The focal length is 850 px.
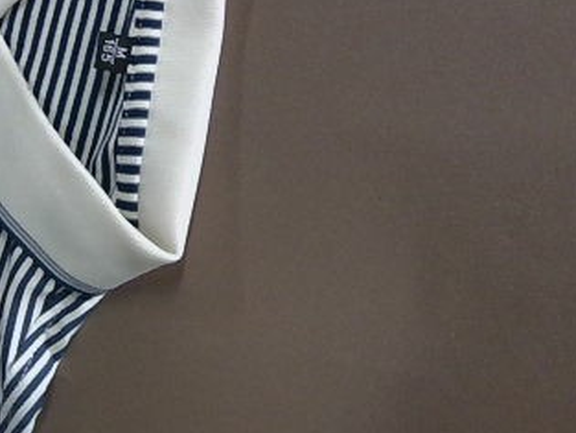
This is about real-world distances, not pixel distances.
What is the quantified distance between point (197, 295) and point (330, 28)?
10.6cm

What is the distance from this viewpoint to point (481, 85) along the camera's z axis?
0.29 meters

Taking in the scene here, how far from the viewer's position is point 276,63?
304 mm

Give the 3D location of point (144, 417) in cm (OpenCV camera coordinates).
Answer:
(-5.2, 7.2, 30.8)

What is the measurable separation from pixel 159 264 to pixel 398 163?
90 mm

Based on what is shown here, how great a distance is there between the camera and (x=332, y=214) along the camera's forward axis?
0.976 ft

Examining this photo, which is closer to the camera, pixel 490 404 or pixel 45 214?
pixel 490 404

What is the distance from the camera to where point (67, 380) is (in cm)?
31.4

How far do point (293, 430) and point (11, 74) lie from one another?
0.550 ft

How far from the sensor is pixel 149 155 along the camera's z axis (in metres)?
0.30

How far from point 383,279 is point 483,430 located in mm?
57

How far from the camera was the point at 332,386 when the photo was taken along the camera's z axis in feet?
0.97

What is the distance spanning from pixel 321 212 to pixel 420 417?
0.244 ft

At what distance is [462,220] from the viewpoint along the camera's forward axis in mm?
289

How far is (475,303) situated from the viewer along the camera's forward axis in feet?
0.94

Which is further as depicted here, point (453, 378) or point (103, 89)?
point (103, 89)

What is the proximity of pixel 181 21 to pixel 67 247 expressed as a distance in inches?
3.64

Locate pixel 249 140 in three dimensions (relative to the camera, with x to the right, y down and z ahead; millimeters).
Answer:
(-14, -27, 305)

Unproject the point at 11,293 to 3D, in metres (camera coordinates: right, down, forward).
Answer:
(-0.102, 0.029, 0.310)

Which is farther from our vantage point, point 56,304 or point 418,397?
point 56,304

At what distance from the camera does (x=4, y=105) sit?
317 mm
